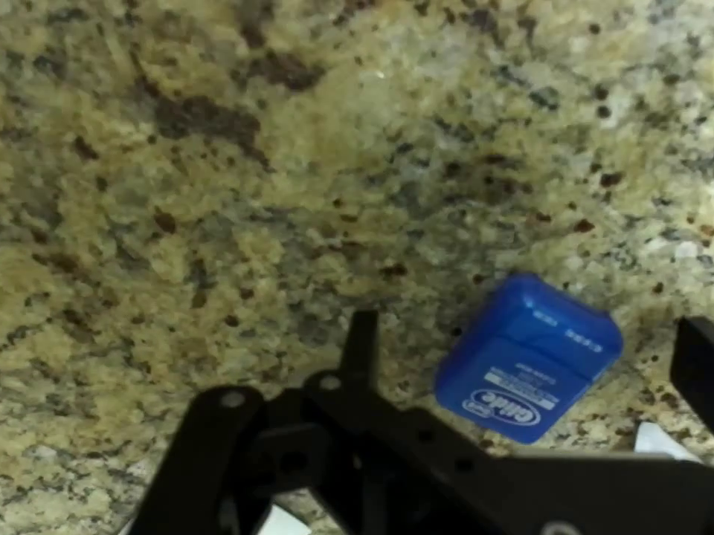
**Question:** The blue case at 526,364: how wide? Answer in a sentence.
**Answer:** My estimate is 40 mm.

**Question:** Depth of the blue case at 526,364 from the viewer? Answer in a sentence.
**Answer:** The depth is 160 mm.

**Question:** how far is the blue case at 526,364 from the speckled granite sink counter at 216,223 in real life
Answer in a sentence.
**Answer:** I'd say 100 mm.

